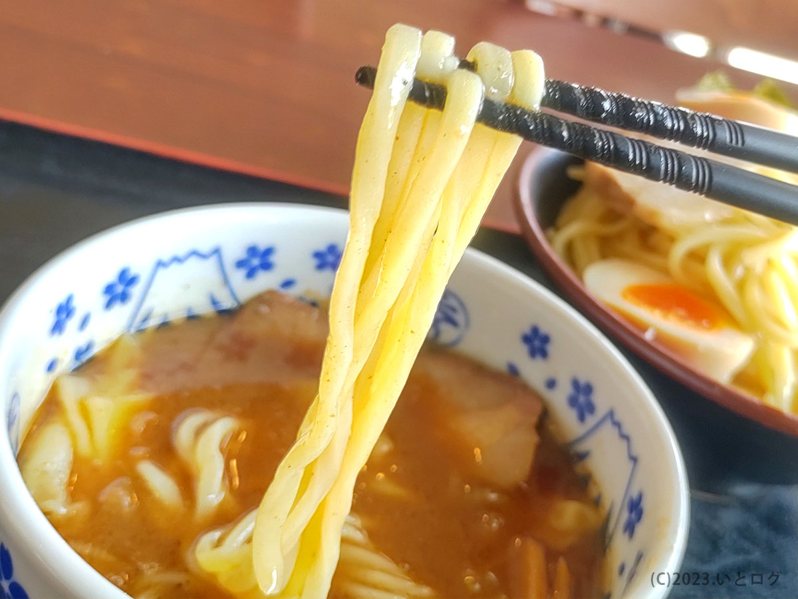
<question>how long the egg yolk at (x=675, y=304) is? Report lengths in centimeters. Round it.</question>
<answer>3 cm</answer>
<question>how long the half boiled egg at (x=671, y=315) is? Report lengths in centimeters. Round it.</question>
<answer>5 cm</answer>
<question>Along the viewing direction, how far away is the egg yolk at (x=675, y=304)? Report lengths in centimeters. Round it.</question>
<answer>32 cm</answer>
